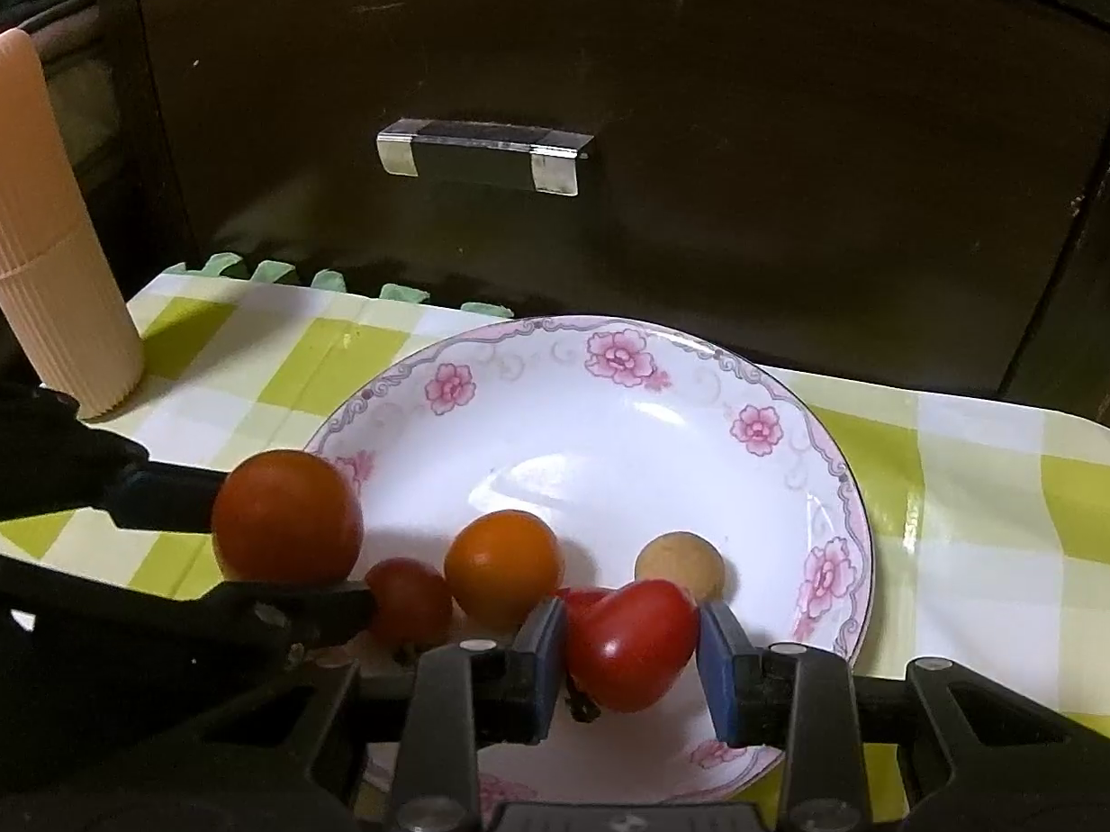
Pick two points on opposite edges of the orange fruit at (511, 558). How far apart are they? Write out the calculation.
Physical size ≈ 3.5 cm
Endpoints: (458, 606), (548, 526)
Size in pixels = √((548 − 458)² + (606 − 526)²) = 120 px
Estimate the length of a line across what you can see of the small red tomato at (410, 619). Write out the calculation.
Physical size ≈ 2.8 cm
Endpoints: (407, 558), (413, 655)
Size in pixels = √((413 − 407)² + (655 − 558)²) = 97 px
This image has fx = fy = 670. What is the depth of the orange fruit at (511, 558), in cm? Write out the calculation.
Distance = focal length × physical size ÷ size in pixels = 670 × 3.5 ÷ 120 = 19.5 cm
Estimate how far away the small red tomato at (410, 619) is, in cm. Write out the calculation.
Distance = focal length × physical size ÷ size in pixels = 670 × 2.8 ÷ 97 = 19.3 cm
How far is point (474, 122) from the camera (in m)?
0.241
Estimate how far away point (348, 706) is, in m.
0.081
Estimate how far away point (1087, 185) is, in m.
0.177
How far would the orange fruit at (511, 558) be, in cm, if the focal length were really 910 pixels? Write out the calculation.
Distance = focal length × physical size ÷ size in pixels = 910 × 3.5 ÷ 120 = 26.5 cm
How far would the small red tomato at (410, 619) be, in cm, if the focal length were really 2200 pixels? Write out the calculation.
Distance = focal length × physical size ÷ size in pixels = 2200 × 2.8 ÷ 97 = 63.5 cm
